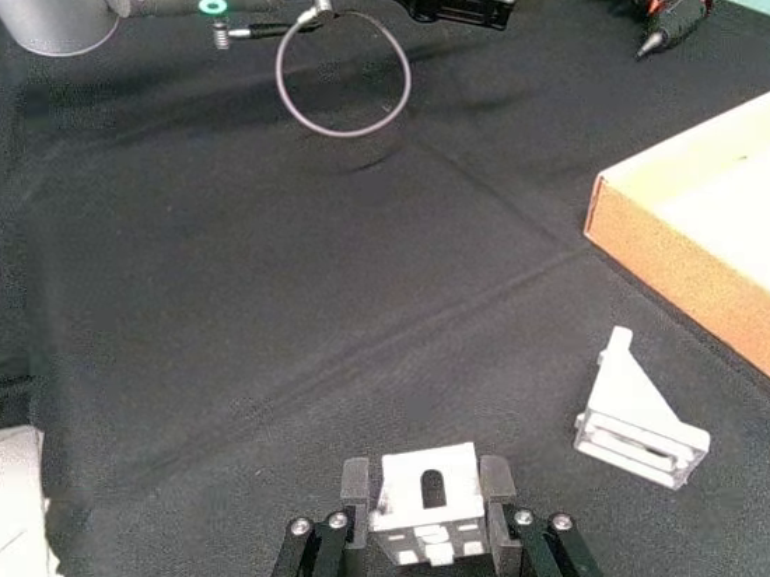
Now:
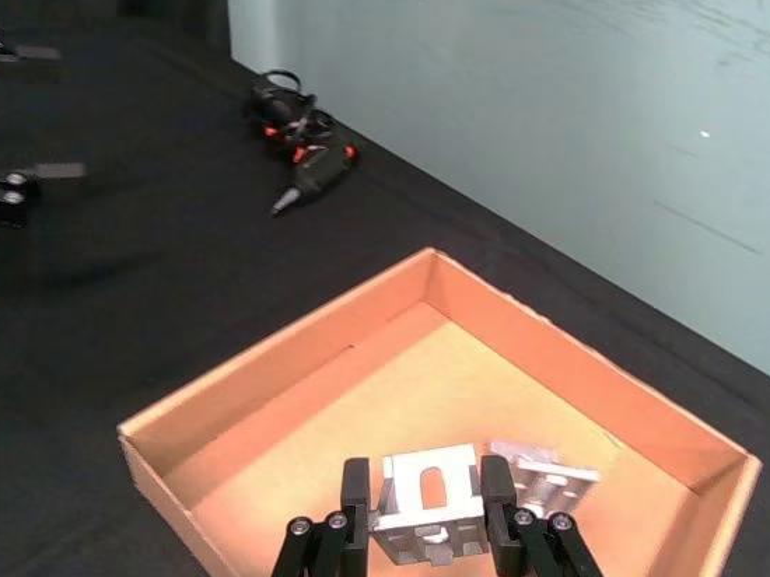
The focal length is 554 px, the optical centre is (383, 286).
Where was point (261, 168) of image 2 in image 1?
[610, 24]
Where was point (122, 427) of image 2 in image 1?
[601, 173]
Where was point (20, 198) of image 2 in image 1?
[513, 0]
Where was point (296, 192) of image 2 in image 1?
[659, 36]
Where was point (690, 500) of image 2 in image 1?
out of view
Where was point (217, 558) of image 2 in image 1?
[702, 260]
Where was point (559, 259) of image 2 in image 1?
out of view
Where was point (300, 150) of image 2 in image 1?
[655, 1]
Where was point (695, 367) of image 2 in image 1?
out of view
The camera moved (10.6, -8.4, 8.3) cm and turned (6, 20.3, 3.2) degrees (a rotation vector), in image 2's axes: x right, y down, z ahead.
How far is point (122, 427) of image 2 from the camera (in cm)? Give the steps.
Match in image 1: (601, 173)
Lens distortion: small
Corrected for the turn = (601, 173) rotated by (-6, -20.3, -3.2) degrees = (388, 233)
Shift in x = 388 − 122 = 266 px
Pixels from centre = 388 − 383 = 5 px
Depth = (focal length × move right − pixels from centre × move ahead) / shift = (554 × 10.6 − 5 × 8.3) / 266 = (5872.4 − 41.5) / 266 = 5830.9 / 266 = 21.9 cm
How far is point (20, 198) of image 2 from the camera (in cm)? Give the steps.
Match in image 1: (513, 0)
Lens distortion: small
Corrected for the turn = (513, 0) rotated by (-6, -20.3, -3.2) degrees = (299, 73)
Shift in x = 299 − 20 = 279 px
Pixels from centre = 299 − 383 = -84 px
Depth = (focal length × move right − pixels from centre × move ahead) / shift = (554 × 10.6 − (-84) × 8.3) / 279 = (5872.4 − (-697.2)) / 279 = 6569.6 / 279 = 23.5 cm
